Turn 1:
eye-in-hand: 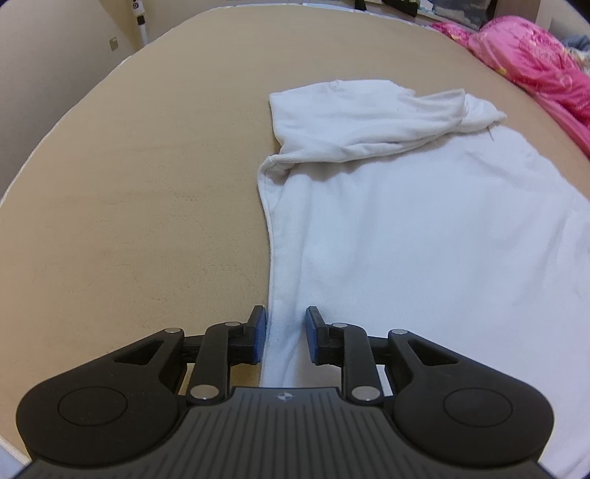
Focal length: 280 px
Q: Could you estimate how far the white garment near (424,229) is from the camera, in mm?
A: 224
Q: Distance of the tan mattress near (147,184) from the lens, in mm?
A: 264
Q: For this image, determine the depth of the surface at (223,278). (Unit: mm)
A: 210
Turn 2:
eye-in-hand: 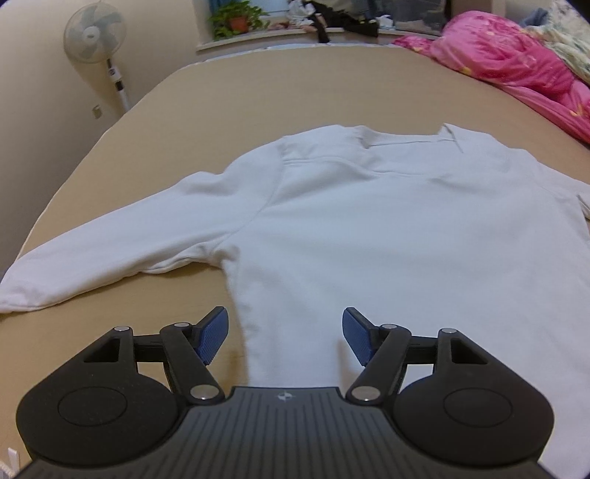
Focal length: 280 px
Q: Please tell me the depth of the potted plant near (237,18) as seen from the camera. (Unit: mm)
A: 1601
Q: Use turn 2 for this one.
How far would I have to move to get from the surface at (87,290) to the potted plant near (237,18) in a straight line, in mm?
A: 2296
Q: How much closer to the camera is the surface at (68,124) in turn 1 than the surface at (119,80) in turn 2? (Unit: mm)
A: 1053
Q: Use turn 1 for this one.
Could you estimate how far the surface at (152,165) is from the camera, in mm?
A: 281
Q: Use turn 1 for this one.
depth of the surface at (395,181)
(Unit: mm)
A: 250
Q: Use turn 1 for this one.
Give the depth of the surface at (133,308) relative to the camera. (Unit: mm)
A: 190
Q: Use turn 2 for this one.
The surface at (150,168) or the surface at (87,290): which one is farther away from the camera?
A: surface at (150,168)
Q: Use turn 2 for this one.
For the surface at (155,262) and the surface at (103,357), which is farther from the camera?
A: surface at (155,262)
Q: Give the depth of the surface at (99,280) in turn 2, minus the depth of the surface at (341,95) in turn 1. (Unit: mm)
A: -89
